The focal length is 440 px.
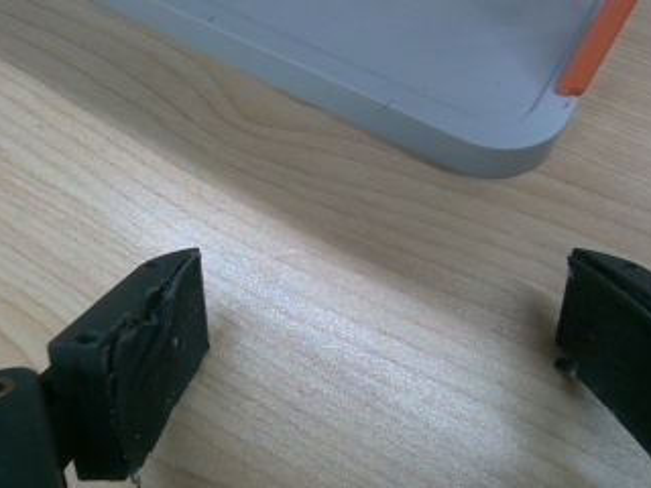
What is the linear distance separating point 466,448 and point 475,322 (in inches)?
1.08

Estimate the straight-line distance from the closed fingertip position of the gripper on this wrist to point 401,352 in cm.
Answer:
2.2

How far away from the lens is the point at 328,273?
109mm

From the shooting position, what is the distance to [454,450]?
3.49 inches

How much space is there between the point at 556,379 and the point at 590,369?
0.017m

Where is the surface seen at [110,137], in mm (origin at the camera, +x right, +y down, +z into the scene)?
(-64, -32, 134)

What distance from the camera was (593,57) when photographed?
0.112 meters

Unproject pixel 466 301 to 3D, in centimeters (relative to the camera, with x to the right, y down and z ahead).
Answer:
(3.4, 1.4, 10.4)

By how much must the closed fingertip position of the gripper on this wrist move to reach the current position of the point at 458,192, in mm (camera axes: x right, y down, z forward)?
(23, -21, 7)

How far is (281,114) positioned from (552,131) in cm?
7.7

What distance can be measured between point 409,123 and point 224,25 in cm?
6.8

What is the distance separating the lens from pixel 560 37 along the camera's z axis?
0.134 meters

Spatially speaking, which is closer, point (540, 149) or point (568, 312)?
point (568, 312)

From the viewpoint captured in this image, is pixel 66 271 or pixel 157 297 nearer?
pixel 157 297

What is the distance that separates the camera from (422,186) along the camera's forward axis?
12.1cm

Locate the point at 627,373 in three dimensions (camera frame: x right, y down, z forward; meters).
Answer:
(0.050, 0.021, 0.070)

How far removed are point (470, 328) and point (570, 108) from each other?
0.066 metres

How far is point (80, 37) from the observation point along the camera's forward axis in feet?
0.516

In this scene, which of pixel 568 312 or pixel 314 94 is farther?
pixel 314 94

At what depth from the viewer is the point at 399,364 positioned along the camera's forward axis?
0.098m

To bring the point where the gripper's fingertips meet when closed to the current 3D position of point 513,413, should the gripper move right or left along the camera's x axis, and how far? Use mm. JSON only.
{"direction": "right", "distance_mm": 26}

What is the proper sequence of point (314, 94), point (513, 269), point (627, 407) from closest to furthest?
point (627, 407), point (513, 269), point (314, 94)

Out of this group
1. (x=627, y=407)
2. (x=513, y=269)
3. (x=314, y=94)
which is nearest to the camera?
(x=627, y=407)

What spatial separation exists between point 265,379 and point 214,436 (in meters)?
0.015

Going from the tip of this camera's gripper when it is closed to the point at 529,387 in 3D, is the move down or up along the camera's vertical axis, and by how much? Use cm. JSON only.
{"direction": "down", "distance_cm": 2.5}

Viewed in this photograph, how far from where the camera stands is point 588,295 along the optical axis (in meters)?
0.077

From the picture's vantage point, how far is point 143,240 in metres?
0.116
